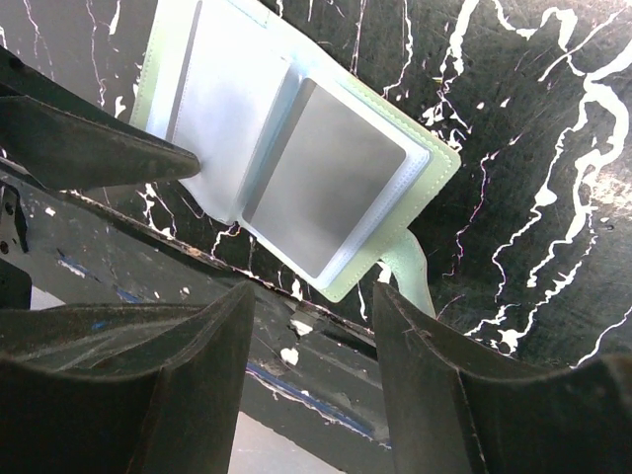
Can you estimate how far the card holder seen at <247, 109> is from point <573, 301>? about 6.5 inches
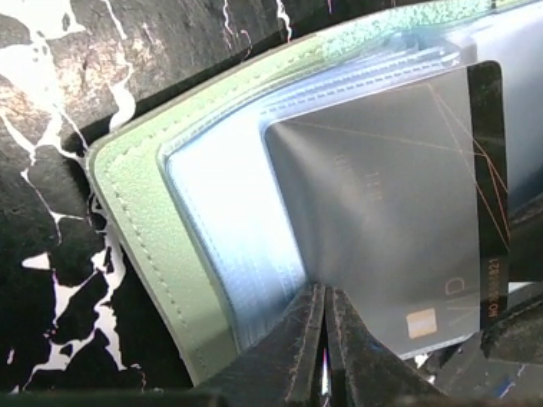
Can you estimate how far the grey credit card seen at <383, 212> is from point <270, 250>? about 1.2 inches
